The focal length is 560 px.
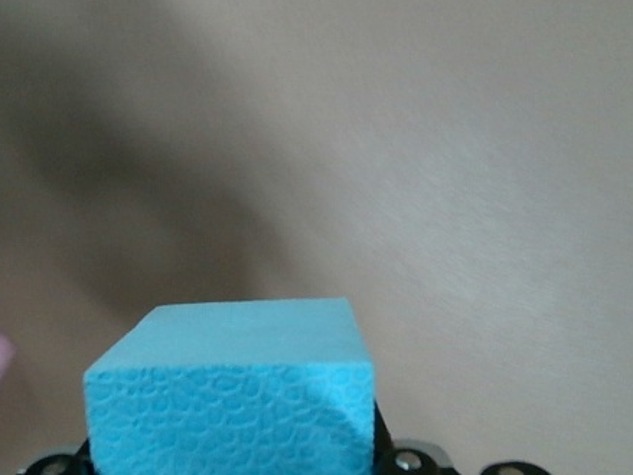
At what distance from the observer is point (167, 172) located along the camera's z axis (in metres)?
0.26

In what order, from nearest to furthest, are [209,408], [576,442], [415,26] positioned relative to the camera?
[209,408]
[415,26]
[576,442]

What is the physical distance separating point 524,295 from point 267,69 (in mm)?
158

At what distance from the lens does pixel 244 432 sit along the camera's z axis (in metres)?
0.11

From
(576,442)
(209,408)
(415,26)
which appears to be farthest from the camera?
(576,442)

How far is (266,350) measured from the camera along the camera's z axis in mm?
119

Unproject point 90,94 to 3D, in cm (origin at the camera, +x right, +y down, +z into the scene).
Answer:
(-10.5, -6.7, 25.0)

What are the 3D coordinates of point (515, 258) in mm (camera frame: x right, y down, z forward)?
(92, 9, 264)

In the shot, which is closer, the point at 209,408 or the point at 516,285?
the point at 209,408

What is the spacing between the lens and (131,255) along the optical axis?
0.26 m

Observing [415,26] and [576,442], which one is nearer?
[415,26]

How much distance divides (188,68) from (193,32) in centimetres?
1.7

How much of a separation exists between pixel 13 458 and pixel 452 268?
23.5 centimetres

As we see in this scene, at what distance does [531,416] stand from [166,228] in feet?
0.64

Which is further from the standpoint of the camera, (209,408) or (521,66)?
(521,66)

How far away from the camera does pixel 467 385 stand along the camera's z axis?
10.72 inches

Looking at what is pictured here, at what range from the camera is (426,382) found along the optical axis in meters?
0.27

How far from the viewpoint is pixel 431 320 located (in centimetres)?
26.8

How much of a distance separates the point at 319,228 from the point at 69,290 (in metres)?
0.12

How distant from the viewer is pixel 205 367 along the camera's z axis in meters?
0.11

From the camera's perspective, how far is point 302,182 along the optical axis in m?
0.26

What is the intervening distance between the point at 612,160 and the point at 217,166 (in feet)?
0.59

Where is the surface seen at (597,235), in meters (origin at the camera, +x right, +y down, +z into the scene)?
(0.129, -0.001, 0.262)
